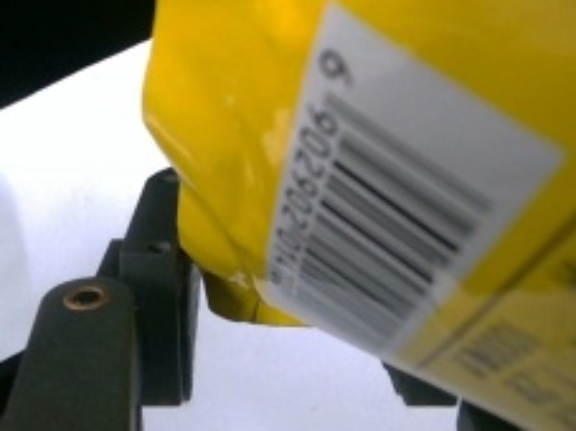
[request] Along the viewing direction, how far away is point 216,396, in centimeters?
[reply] That's 22.2 cm.
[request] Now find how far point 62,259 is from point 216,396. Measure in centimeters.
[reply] My estimate is 11.3 cm.
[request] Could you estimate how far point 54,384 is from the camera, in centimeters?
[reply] Looks like 5.9 cm.
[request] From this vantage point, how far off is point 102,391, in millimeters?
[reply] The camera is 60 mm from point 102,391.
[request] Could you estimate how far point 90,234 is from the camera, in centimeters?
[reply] Looks like 28.1 cm.
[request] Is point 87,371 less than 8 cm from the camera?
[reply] yes
